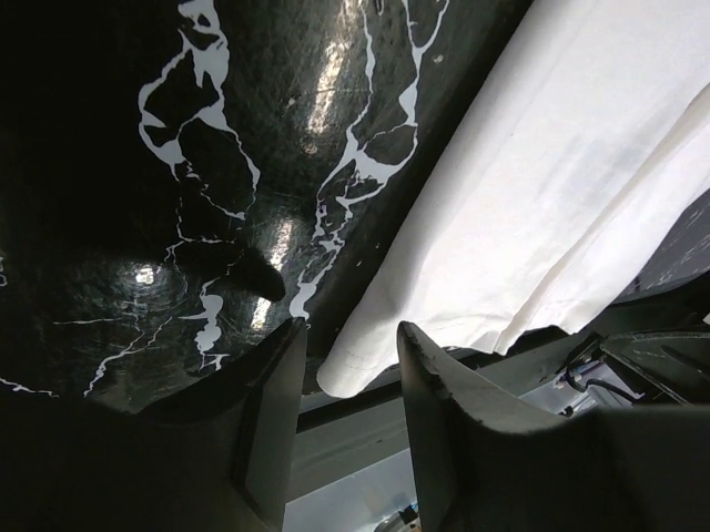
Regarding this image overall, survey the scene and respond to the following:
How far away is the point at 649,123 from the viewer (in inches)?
6.56

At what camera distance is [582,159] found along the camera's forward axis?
0.538ft

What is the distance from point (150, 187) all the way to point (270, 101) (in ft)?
0.107

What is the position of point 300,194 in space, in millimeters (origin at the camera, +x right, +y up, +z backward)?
(-16, 21, -119)

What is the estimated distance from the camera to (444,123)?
12.7 cm

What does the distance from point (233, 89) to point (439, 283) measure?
123 mm

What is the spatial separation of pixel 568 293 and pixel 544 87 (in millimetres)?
184

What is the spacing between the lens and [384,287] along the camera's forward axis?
0.163 m

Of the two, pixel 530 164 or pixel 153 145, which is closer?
pixel 153 145

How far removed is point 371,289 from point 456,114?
7.1 cm

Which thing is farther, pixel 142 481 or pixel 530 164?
pixel 530 164

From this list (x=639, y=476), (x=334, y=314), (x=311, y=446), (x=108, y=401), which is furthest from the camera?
(x=311, y=446)

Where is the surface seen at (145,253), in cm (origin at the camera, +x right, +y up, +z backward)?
(-5.3, 0.4, -10.7)

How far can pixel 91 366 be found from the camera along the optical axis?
12.6 cm

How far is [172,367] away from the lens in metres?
0.146

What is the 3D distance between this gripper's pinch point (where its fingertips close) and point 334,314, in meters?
0.025

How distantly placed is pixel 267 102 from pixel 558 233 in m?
0.157

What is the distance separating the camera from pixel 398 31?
0.098m

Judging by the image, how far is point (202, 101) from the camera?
87 millimetres

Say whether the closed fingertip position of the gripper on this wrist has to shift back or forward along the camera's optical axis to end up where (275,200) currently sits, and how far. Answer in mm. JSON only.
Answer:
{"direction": "back", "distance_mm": 33}

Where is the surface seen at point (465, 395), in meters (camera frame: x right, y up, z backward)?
(0.021, -0.024, -0.082)

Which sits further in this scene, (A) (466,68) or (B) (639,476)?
(A) (466,68)

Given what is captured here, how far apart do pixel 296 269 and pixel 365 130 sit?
0.051 m

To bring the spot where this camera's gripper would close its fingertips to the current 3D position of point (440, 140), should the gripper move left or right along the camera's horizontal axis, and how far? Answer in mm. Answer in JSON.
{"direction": "right", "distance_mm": 27}

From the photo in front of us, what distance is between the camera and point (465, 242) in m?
0.172

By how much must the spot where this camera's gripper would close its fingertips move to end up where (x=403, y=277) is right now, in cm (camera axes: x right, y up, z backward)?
(1.9, 1.7, -0.8)

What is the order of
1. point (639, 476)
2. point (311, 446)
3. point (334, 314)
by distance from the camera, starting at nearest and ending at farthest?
1. point (639, 476)
2. point (334, 314)
3. point (311, 446)
